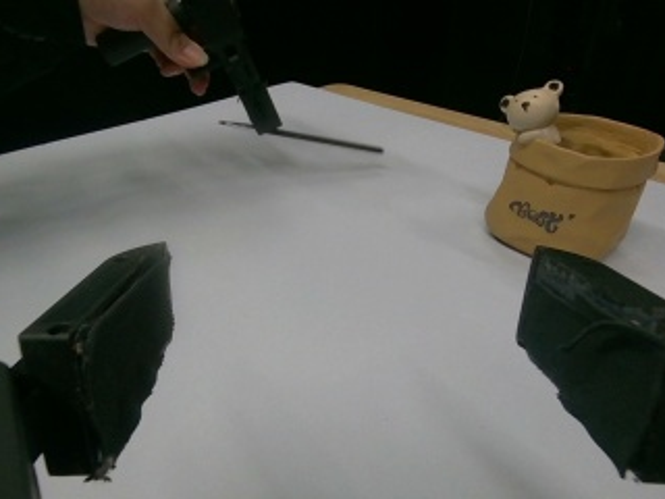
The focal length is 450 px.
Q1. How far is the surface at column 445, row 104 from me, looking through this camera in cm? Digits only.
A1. 167.7

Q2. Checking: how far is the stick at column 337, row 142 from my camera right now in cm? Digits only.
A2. 48.2

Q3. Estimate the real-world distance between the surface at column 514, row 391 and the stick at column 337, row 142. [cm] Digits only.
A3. 32.9

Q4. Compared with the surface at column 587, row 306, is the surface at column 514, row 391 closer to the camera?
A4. no

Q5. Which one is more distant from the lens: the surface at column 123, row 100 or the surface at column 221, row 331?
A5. surface at column 123, row 100

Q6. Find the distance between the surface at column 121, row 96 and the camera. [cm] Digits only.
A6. 112.5

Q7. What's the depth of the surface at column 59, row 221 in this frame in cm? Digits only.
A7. 36.9

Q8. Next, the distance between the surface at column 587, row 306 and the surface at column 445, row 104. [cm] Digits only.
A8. 172.4

